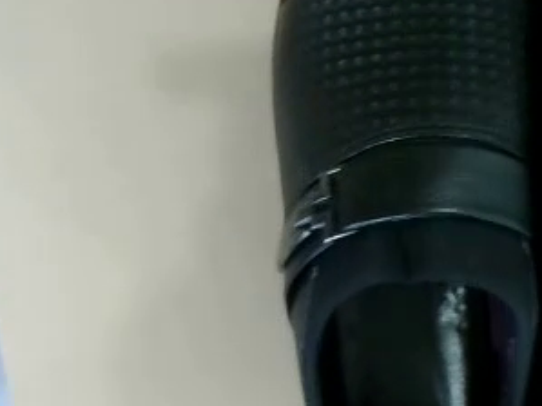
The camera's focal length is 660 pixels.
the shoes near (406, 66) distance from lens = 18.9 cm
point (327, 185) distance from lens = 18.9 cm
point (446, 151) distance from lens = 17.4 cm
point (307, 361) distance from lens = 19.3 cm
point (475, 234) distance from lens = 16.5 cm
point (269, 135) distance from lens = 26.2 cm
